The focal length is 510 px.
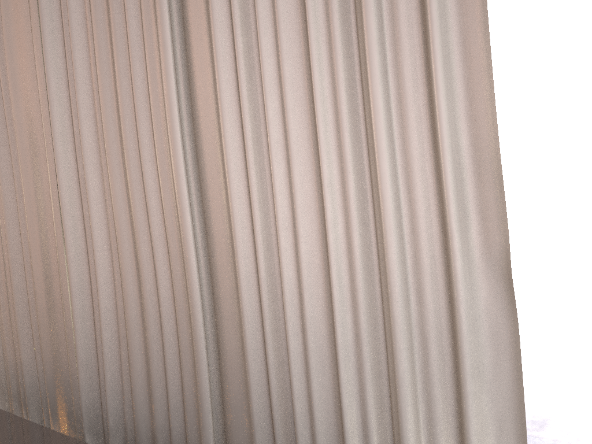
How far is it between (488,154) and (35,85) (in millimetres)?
1292

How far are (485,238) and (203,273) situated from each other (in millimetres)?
647

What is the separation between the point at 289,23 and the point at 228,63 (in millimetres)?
169

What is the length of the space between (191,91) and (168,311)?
1.72 ft

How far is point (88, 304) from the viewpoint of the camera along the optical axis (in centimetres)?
143

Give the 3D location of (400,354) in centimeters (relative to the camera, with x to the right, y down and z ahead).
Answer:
(18, 26, 86)

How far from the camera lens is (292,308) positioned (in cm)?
98

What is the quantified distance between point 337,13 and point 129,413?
1.12 meters

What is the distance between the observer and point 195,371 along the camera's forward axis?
1.18 metres

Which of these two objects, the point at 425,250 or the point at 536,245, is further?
the point at 536,245

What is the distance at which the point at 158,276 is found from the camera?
4.04ft

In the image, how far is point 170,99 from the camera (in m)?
1.13

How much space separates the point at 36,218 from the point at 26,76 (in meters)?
0.42

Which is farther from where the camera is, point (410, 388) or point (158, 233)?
point (158, 233)

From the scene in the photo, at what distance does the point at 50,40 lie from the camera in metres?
1.40

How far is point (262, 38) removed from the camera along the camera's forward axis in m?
0.96

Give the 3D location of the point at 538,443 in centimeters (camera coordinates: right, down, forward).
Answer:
(74, 75, 156)

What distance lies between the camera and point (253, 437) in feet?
3.57

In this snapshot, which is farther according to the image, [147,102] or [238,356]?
[147,102]

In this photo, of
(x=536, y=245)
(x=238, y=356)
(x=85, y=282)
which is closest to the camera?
(x=238, y=356)

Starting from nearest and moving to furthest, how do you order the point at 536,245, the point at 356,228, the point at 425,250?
the point at 425,250 < the point at 356,228 < the point at 536,245

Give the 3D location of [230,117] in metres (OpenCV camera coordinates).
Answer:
(-0.13, -0.16, 1.05)

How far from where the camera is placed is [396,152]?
852mm
